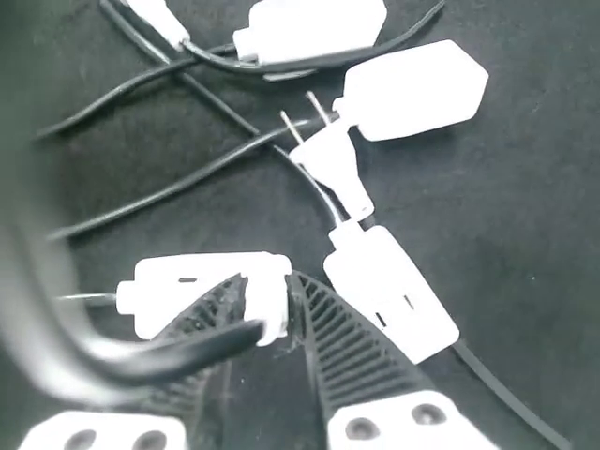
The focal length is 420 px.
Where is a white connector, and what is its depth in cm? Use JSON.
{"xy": [288, 30], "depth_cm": 15.6}
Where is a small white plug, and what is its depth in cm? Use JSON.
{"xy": [167, 28], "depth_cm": 16.3}
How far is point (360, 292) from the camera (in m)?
0.154
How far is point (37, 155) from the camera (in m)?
0.161
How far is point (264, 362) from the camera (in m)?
0.167
